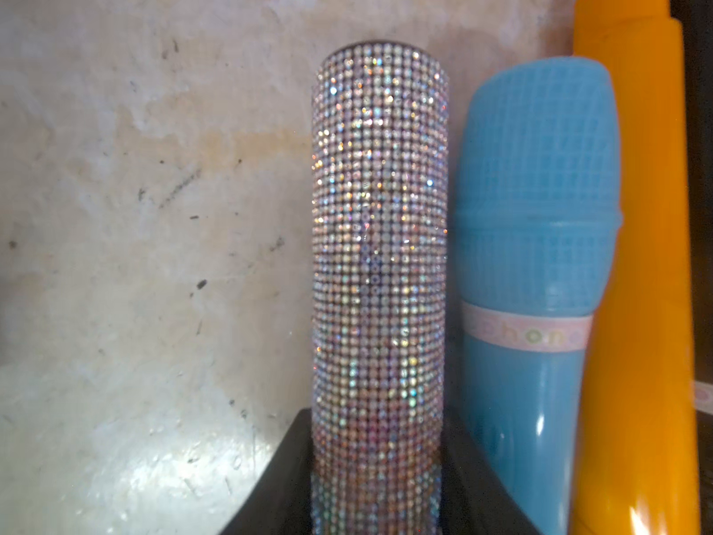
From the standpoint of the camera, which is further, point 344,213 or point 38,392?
point 38,392

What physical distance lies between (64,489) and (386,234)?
132mm

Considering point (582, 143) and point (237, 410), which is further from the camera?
point (237, 410)

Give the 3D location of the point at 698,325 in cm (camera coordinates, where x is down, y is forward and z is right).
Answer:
(1.8, 9.1, 11.0)

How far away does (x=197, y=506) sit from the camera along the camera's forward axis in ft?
0.36

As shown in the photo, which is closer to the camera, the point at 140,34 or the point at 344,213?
the point at 344,213

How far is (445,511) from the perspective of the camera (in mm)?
78

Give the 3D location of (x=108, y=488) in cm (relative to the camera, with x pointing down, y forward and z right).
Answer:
(6.9, 10.6, -8.3)

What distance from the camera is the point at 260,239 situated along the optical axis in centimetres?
10.6

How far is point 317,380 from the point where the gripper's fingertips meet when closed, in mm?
33

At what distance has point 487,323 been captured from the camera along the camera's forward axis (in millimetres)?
84

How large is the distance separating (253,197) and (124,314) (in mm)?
56

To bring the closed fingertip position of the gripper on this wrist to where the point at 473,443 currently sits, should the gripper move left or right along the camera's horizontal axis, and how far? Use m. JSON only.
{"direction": "right", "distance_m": 0.024}

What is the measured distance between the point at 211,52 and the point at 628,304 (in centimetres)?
15.3

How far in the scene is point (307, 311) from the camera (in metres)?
0.11

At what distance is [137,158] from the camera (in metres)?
0.10

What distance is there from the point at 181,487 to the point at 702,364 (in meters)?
0.18

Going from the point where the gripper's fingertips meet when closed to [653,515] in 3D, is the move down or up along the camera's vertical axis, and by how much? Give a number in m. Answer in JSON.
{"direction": "down", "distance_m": 0.018}

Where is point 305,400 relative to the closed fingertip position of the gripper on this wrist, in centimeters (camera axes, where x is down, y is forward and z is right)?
(-0.4, 1.6, -2.4)

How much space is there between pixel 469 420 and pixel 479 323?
0.03 metres

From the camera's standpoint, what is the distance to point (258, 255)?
0.350 feet

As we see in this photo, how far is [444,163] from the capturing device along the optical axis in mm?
79

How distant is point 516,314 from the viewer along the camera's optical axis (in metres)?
0.08

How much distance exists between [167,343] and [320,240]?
6.9 cm

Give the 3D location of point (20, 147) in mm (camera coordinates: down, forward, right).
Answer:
(-35, 98, -104)
